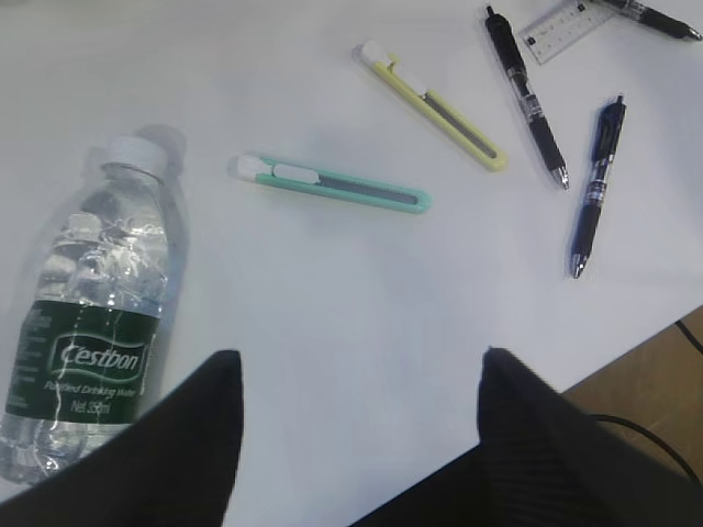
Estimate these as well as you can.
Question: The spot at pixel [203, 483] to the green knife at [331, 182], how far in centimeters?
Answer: 26.8 centimetres

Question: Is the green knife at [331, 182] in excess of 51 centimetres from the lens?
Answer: nope

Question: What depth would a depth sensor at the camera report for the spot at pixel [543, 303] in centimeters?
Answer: 36.7 centimetres

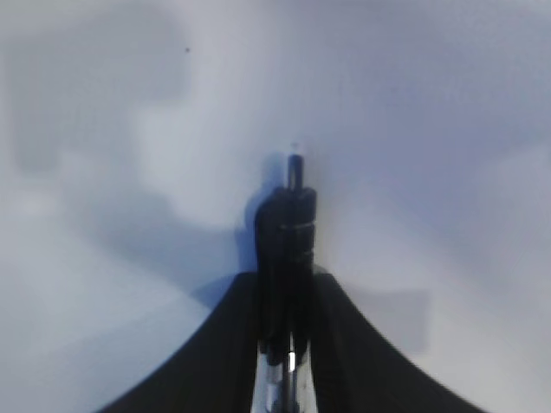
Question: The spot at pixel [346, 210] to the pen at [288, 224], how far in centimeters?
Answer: 1.8 centimetres

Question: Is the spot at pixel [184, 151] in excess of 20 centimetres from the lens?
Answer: nope

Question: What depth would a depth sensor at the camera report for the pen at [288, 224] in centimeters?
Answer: 10.6 centimetres

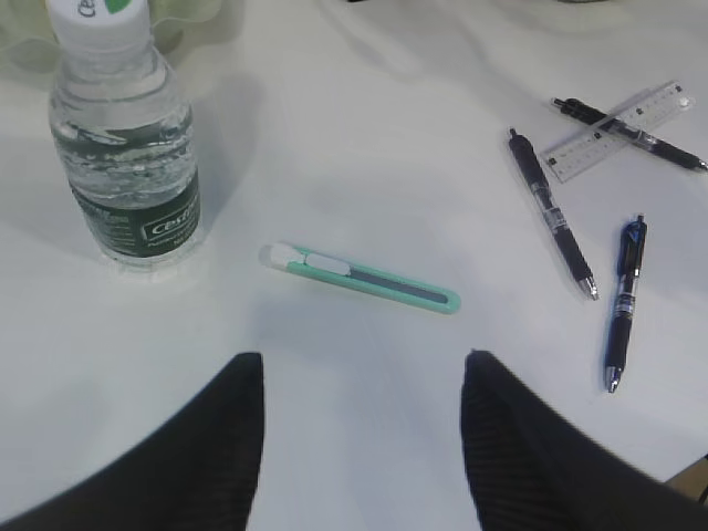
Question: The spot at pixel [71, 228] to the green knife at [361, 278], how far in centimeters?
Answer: 17.7 centimetres

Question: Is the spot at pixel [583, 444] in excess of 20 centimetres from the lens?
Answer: nope

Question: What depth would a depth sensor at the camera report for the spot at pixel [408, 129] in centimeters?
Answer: 41.8 centimetres

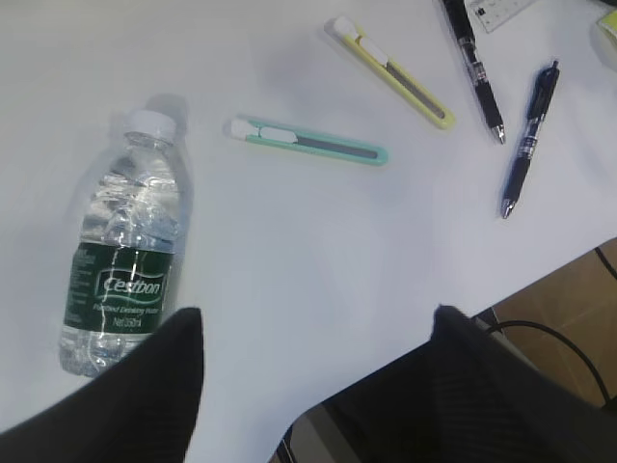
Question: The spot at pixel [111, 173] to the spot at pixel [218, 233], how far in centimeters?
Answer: 8.9 centimetres

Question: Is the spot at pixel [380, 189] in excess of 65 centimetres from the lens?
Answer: nope

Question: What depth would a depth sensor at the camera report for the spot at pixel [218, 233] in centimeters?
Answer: 36.7 centimetres

